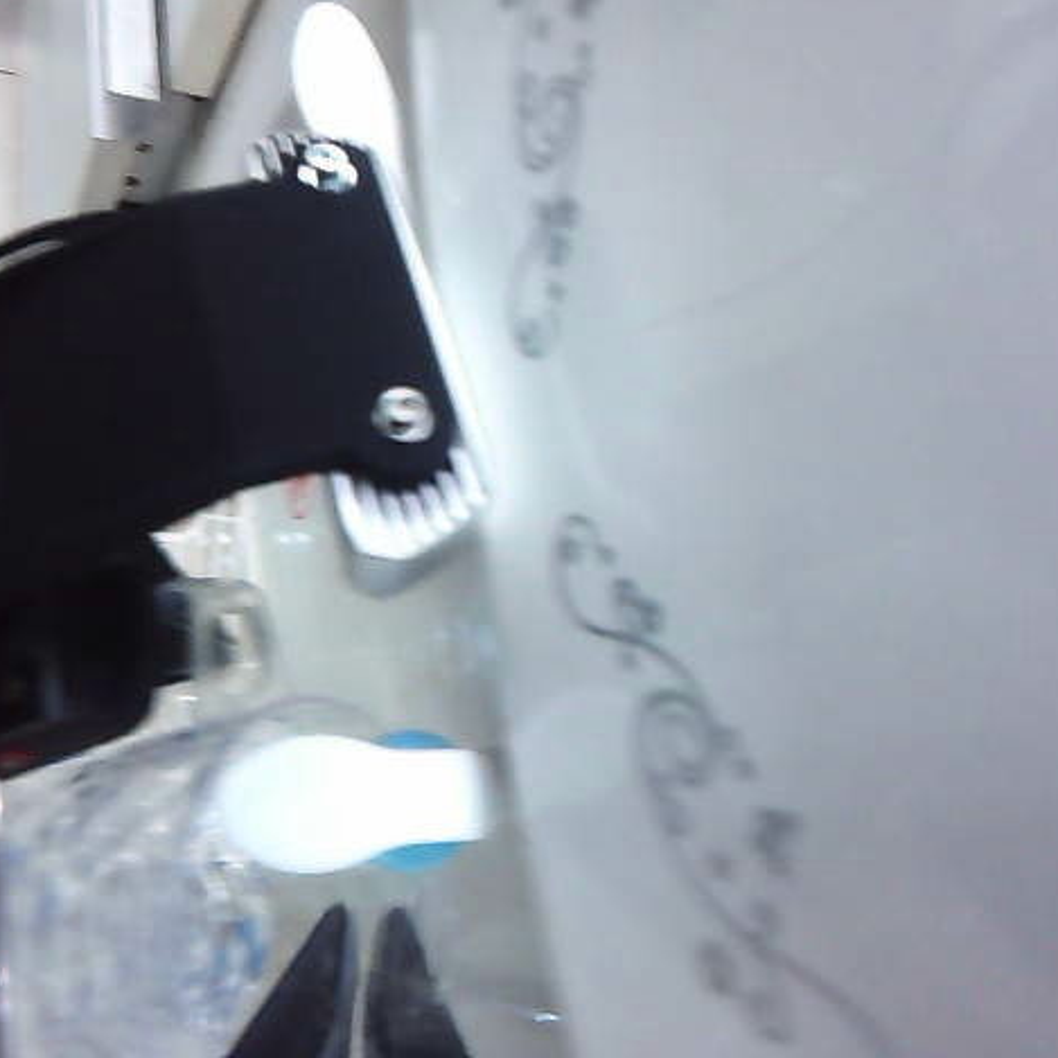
Determine the physical width of the white vertical switch at pixel (323, 801). (Unit: centimeters) Digits only. Answer: 2.0
